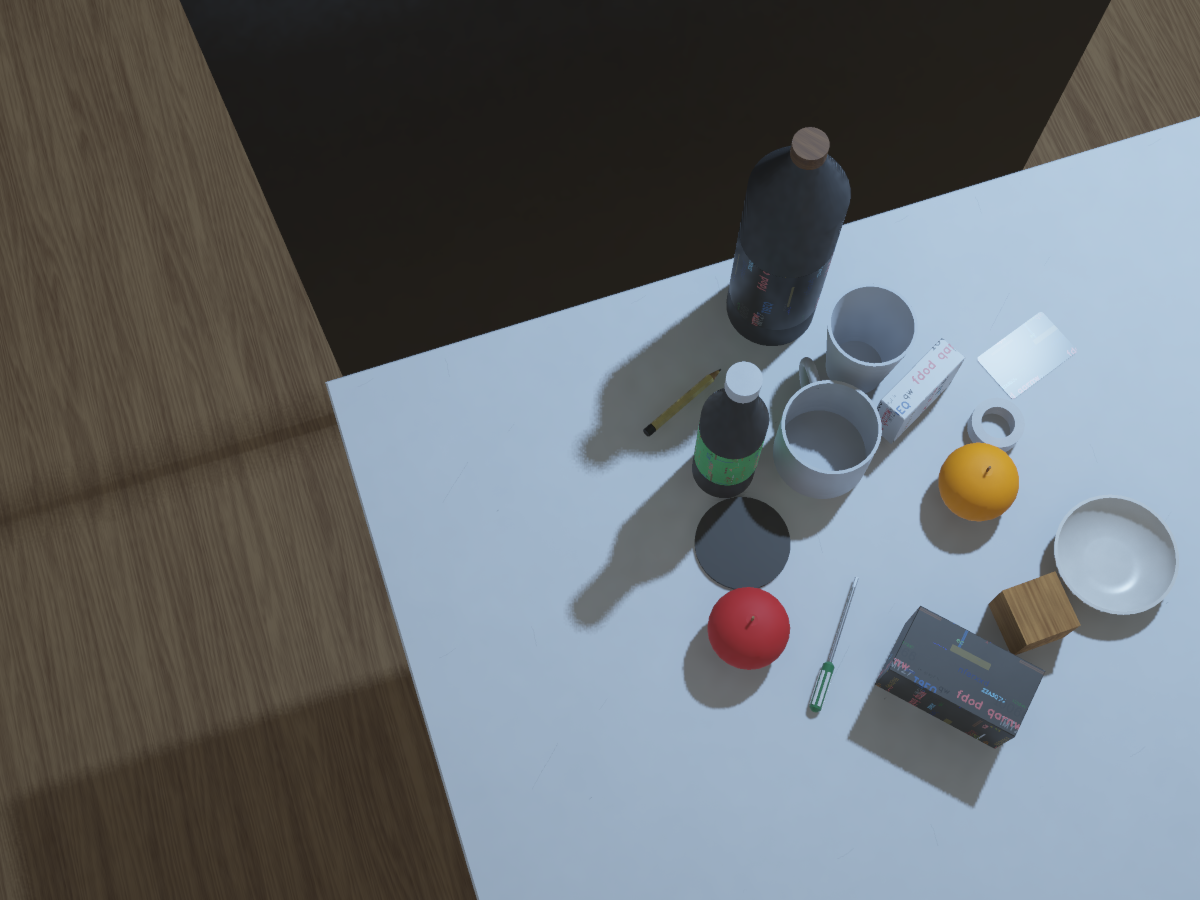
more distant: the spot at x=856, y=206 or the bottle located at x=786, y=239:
spot at x=856, y=206
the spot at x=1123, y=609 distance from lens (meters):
1.39
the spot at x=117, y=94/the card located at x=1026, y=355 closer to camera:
card located at x=1026, y=355
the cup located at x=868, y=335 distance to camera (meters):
1.48
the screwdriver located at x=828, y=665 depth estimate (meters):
1.38
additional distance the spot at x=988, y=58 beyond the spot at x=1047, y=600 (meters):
0.51
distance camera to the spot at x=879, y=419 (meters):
1.39
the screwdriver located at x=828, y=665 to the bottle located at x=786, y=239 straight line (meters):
0.39
